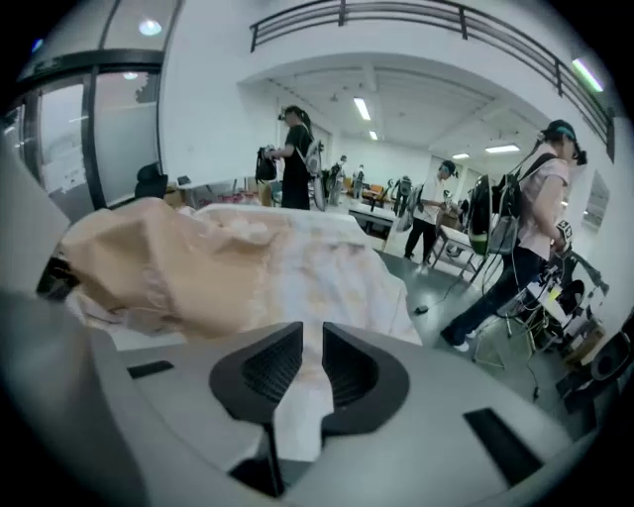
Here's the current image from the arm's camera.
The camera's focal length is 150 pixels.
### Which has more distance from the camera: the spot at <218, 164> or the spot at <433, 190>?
spot at <218, 164>

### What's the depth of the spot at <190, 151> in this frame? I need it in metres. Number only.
1.54

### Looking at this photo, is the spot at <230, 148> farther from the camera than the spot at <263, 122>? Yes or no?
No.

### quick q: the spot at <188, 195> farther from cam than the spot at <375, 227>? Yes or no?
No.

